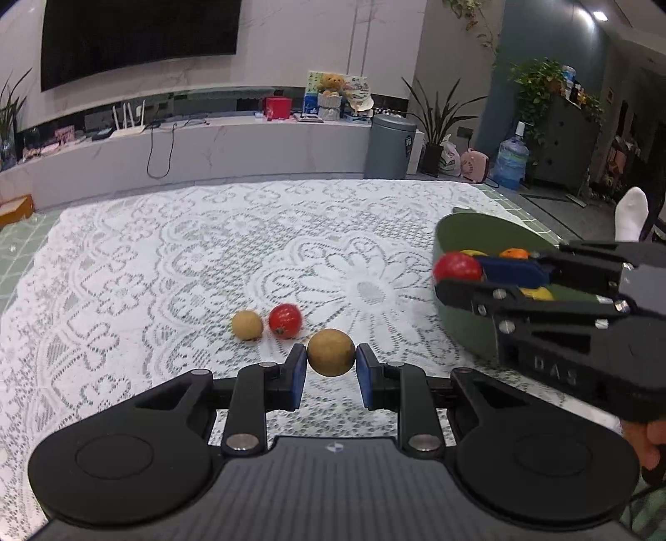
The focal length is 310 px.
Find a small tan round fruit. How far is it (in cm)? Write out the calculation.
Position in the image: (331, 352)
Edge pixels: (331, 328), (331, 376)
Size in the image = 376 - 328 = 48 px
Actual size: about 2.4 cm
Distance from the camera = focal length * actual size / size in the image = 310 * 2.4 / 48 = 15.5 cm
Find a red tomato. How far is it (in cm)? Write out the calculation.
Position in the image: (285, 318)
Edge pixels: (285, 304), (285, 338)
Size in the image = 338 - 304 = 34 px
Actual size: about 3.0 cm
Distance from the camera = focal length * actual size / size in the image = 310 * 3.0 / 34 = 27.4 cm
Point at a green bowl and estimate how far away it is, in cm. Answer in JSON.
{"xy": [463, 229], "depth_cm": 33.9}
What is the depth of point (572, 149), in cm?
230.3
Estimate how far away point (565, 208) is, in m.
2.238
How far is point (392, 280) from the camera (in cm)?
35.5
